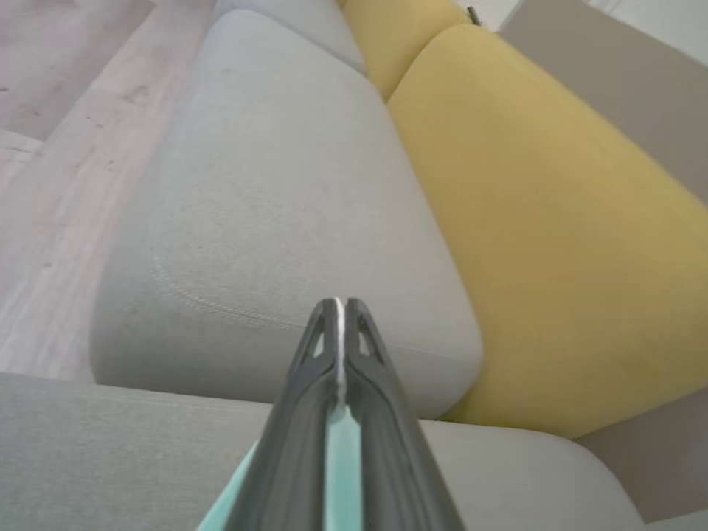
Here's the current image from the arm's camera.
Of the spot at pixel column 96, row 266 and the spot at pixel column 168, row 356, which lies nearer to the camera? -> the spot at pixel column 168, row 356
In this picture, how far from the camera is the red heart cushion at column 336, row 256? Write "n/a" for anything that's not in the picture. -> n/a
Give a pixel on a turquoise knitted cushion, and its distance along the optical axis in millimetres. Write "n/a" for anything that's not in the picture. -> n/a
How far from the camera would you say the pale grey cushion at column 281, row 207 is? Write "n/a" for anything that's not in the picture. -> approximately 503 millimeters
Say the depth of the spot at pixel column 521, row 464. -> approximately 436 millimeters
